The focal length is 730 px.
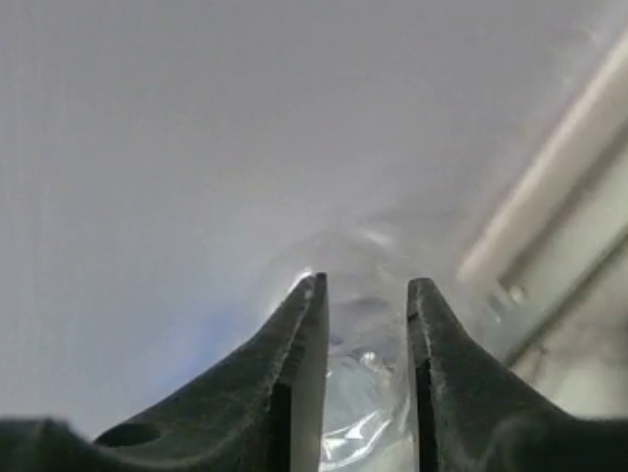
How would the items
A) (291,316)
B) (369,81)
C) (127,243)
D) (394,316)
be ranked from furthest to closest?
(394,316)
(127,243)
(369,81)
(291,316)

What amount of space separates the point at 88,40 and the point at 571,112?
10.0 centimetres

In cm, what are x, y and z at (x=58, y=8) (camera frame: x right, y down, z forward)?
(-4.4, -3.9, 12.9)

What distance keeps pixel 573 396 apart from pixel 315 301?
0.197ft

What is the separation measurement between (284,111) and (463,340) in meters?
0.069

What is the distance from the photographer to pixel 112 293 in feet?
0.657

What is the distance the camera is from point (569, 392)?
0.493ft

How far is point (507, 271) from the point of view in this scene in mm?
190

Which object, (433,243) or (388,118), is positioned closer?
(388,118)

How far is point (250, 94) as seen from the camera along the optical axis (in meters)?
0.149

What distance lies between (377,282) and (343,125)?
0.203ft

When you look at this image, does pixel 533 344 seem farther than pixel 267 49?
Yes

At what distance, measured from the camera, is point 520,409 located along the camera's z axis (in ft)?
0.264

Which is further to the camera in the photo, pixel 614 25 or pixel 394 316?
pixel 394 316

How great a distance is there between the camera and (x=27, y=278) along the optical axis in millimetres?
190

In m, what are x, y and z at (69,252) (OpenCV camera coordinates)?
(-0.058, 0.004, 0.184)

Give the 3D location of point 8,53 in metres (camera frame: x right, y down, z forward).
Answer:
(-0.054, -0.033, 0.136)

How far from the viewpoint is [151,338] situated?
0.222m

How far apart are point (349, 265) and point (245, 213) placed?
0.121ft

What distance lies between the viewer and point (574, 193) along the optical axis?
0.166m

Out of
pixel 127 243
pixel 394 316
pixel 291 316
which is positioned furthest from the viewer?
pixel 394 316

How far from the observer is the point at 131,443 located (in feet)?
0.244
